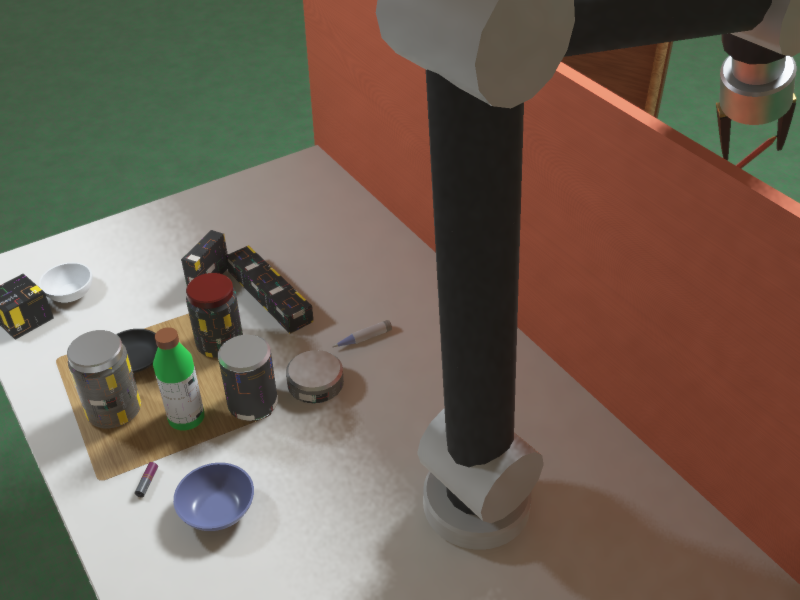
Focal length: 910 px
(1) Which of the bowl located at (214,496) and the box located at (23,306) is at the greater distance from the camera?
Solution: The box.
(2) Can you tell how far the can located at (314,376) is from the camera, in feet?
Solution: Approx. 4.4 feet.
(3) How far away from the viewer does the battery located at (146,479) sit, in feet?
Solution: Approx. 4.1 feet.
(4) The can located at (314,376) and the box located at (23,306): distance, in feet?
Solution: Approx. 1.6 feet.
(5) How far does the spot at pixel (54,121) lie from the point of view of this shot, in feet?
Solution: Approx. 11.5 feet.
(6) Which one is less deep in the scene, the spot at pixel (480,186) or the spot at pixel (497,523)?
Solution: The spot at pixel (480,186).
